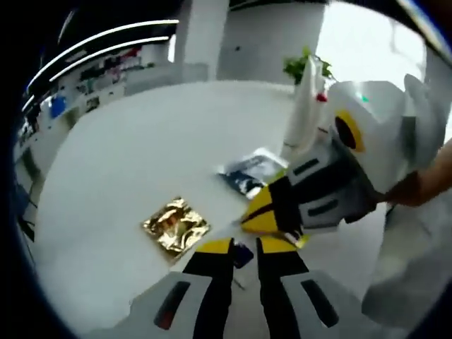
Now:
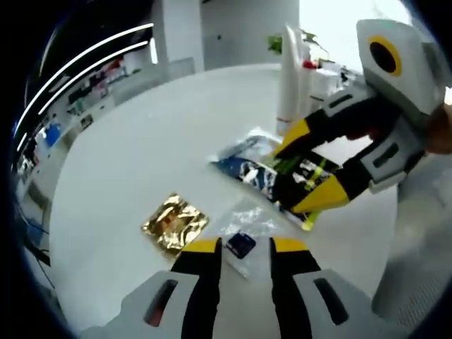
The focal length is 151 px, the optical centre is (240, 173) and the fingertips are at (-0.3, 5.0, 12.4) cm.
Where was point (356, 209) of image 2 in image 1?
[345, 234]
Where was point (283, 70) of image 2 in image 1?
[297, 99]
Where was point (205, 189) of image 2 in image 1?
[209, 198]
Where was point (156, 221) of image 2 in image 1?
[157, 221]
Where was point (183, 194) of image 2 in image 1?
[188, 199]
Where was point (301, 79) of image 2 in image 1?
[312, 110]
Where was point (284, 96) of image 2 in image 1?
[294, 123]
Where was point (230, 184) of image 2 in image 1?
[234, 197]
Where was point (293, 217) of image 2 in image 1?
[289, 236]
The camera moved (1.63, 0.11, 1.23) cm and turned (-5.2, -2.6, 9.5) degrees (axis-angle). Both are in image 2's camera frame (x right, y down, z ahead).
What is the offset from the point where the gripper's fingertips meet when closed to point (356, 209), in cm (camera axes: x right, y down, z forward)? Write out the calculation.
Same point in image 1: (345, 234)
Lens distortion: too large to triangulate
Depth ≈ 14.3 cm
Right of the camera ≈ 14.5 cm
Down from the camera ≈ 4.5 cm
From the fingertips = (right, down, depth) - fingertips = (14.5, 4.5, 14.3) - (-0.3, 5.0, 12.4) = (14.8, -0.5, 1.9) cm
Would the fingertips close on that exact spot? no
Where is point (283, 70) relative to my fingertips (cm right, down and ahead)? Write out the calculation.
Same point in image 1: (297, 99)
Lens distortion: too large to triangulate
Depth ≈ 16.3 cm
Right of the camera ≈ 5.8 cm
Down from the camera ≈ -14.0 cm
From the fingertips = (right, down, depth) - fingertips = (5.8, -14.0, 16.3) - (-0.3, 5.0, 12.4) = (6.1, -19.0, 3.9) cm
Would the fingertips close on that exact spot? no
